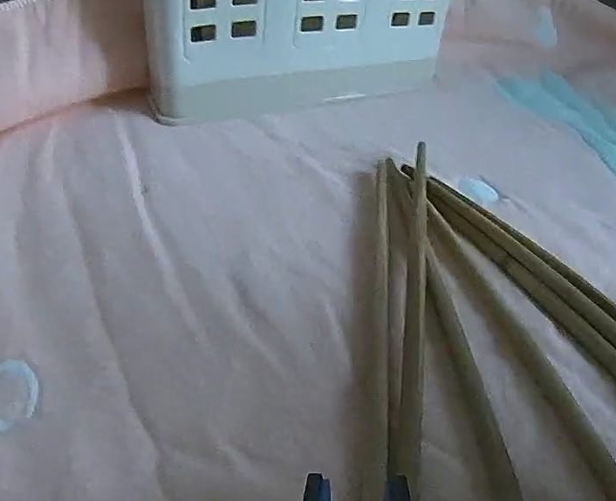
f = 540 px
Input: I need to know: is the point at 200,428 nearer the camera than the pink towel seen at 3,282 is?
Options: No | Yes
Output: Yes
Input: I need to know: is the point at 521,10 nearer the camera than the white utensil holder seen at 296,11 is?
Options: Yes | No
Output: No
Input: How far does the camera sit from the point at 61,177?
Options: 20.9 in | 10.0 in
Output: 10.0 in
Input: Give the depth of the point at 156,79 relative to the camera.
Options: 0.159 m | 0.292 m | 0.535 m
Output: 0.292 m
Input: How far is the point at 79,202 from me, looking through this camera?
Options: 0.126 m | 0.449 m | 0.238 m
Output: 0.238 m
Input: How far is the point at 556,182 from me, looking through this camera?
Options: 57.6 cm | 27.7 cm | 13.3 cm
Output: 27.7 cm
